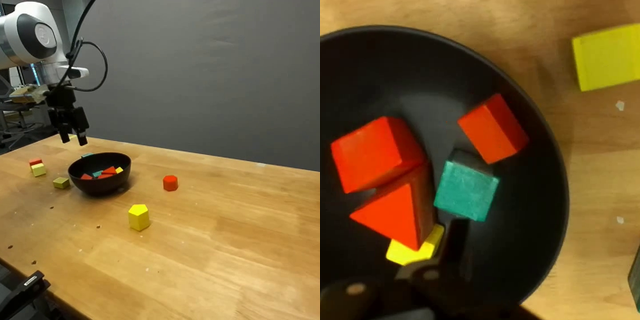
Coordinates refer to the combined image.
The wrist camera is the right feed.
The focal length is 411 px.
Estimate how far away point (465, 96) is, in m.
0.250
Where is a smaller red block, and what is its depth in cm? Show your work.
Position in the image: (495, 129)
Opposite edges: (478, 107), (511, 156)
Size in the image = √((511 - 478)² + (156 - 107)²) = 59 px
Physical size ≈ 3.2 cm
Depth = focal length · physical size / size in the image = 411 · 3.2 / 59 = 22.3 cm
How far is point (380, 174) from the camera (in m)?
0.234
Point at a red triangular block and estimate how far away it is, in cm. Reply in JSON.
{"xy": [392, 214], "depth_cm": 24.3}
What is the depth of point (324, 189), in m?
0.263
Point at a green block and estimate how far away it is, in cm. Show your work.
Position in the image: (467, 191)
Opposite edges: (440, 178), (494, 197)
Size in the image = √((494 - 440)² + (197 - 178)²) = 57 px
Physical size ≈ 3.4 cm
Depth = focal length · physical size / size in the image = 411 · 3.4 / 57 = 24.5 cm
